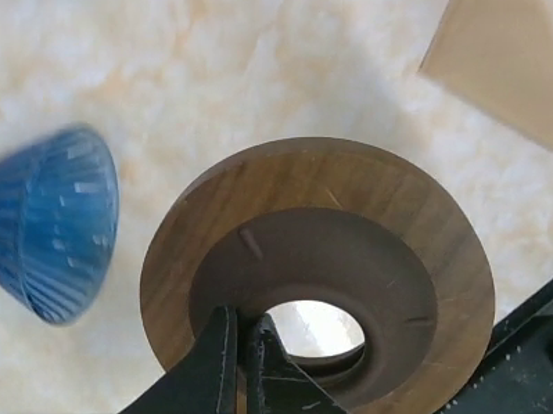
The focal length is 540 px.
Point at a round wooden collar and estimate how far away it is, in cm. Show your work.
Location: (329, 220)
Edge pixels: (161, 225), (491, 323)
Size in the image = sqrt((491 - 161)^2 + (323 - 225)^2) = 344 px
Actual size: about 9.3 cm
Distance from the camera = focal length * actual size / size in the image = 540 * 9.3 / 344 = 14.6 cm
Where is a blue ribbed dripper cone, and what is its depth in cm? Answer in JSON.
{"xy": [39, 255], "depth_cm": 26.6}
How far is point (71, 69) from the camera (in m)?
0.307
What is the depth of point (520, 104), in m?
0.380
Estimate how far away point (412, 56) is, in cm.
36.2
